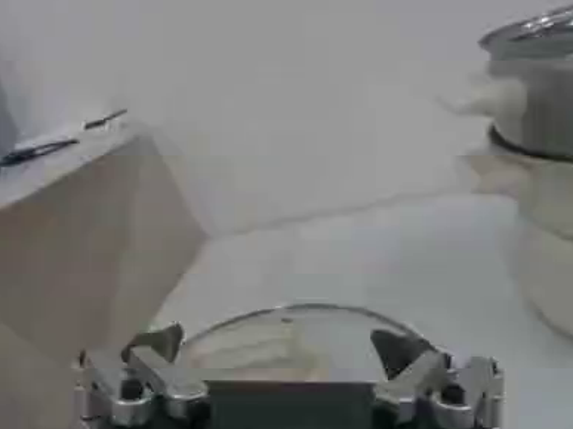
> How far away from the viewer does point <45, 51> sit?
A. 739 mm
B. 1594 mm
A. 739 mm
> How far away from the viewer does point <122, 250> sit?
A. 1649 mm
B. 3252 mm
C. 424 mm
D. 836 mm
D. 836 mm
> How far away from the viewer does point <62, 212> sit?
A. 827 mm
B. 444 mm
A. 827 mm
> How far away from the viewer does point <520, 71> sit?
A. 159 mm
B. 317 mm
B. 317 mm
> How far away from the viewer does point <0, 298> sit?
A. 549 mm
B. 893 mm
B. 893 mm
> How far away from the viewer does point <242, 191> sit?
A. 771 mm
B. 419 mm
A. 771 mm
